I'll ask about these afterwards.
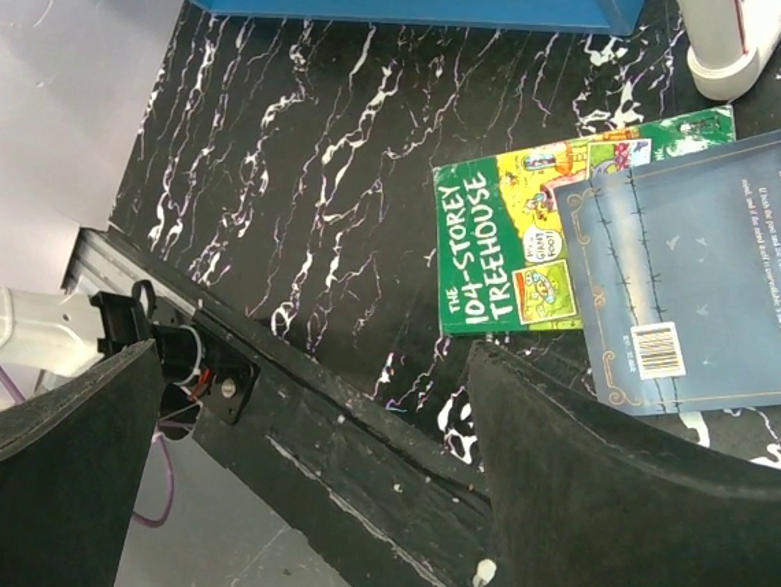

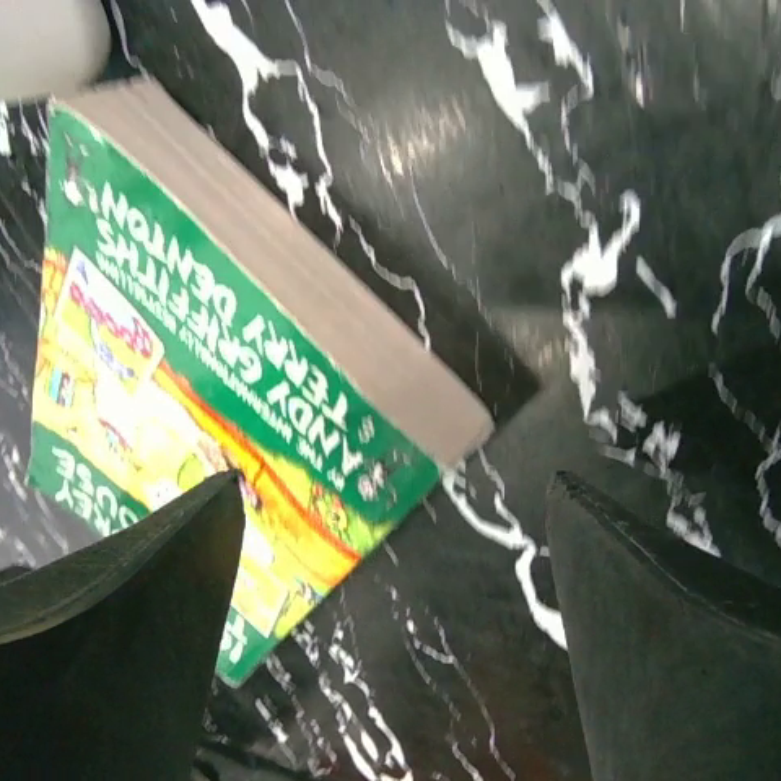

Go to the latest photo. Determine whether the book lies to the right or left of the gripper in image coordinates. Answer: left
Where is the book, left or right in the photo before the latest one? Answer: right
